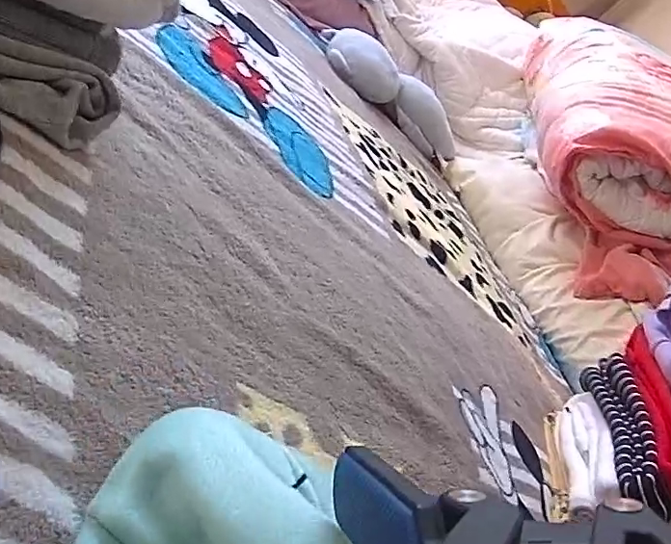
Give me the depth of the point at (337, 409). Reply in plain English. It's about 34.6 cm away.
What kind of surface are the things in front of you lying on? A soft, patterned fleecy blanket
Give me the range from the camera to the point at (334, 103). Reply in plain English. It's roughly 80.7 cm from the lens.
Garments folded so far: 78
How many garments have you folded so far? 78 garments
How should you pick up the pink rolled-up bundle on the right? Grip it gently around the roll and support it so that it doesn't unroll.
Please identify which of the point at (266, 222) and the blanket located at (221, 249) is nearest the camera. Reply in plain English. That's the blanket located at (221, 249).
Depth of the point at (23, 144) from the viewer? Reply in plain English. About 26.6 cm from the camera.
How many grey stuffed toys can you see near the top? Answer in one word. One
